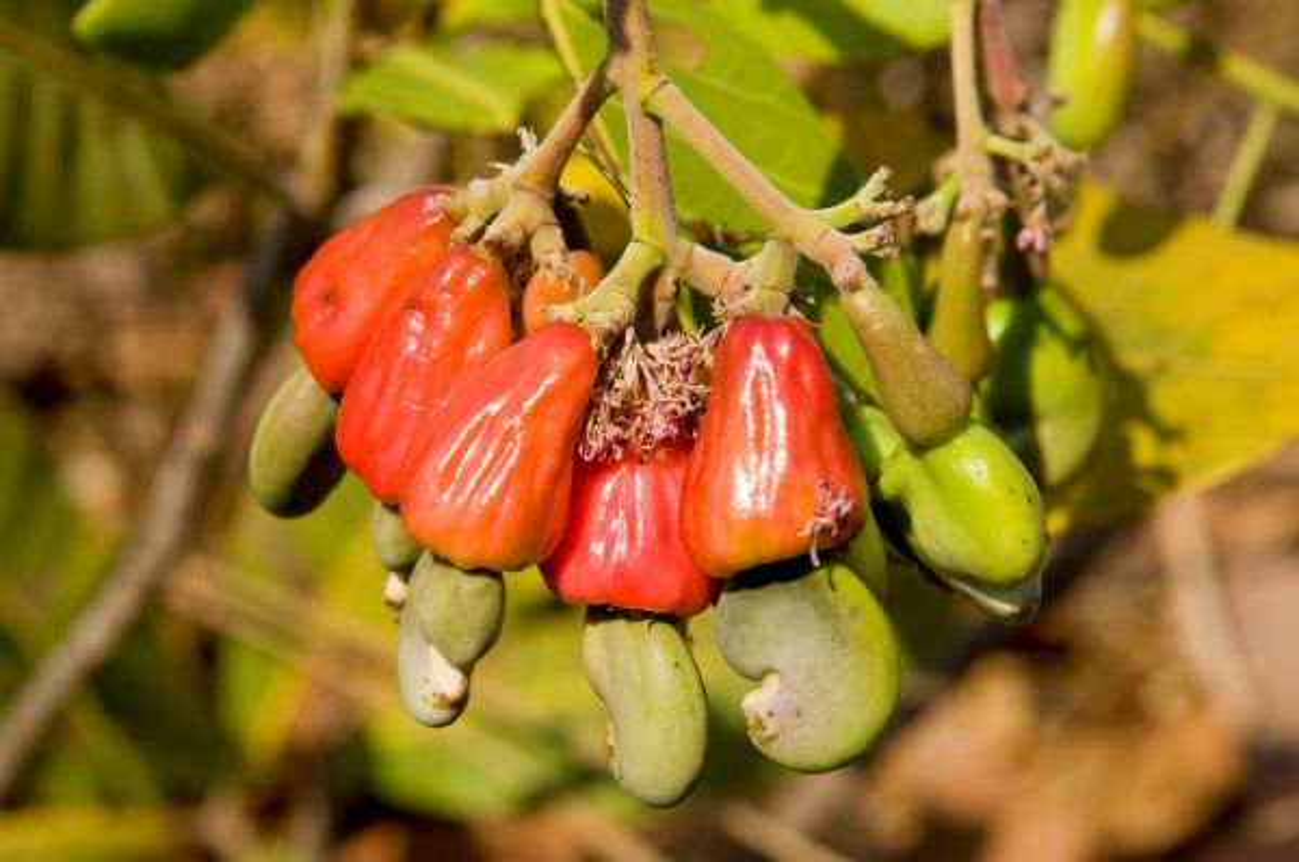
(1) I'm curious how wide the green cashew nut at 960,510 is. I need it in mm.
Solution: 22mm
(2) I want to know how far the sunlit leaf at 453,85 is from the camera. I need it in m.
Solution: 0.678m
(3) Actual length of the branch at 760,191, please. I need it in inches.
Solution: 1.8in
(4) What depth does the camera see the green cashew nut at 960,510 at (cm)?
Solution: 46.9cm
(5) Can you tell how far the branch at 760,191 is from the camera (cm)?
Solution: 46.6cm
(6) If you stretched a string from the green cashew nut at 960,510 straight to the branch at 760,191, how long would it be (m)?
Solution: 0.058m
